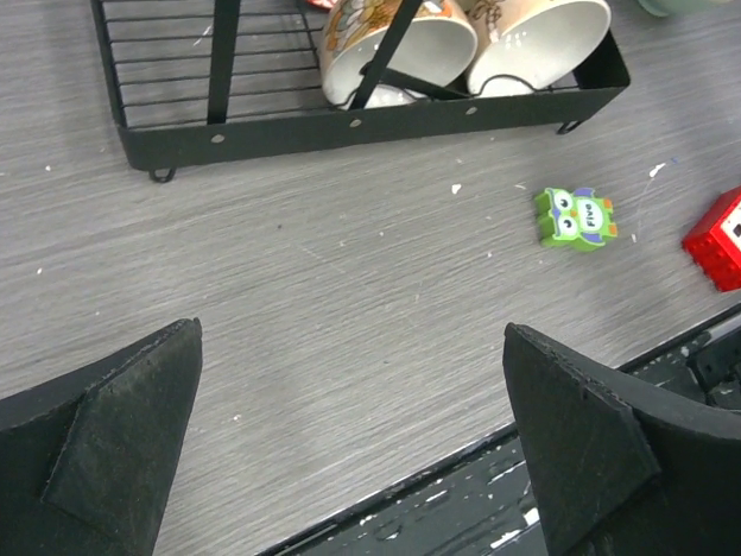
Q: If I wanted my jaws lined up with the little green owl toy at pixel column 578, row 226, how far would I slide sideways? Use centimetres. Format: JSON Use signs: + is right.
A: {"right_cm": 19.1}
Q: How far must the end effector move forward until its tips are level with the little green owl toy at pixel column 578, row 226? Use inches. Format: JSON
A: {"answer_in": 9.1}
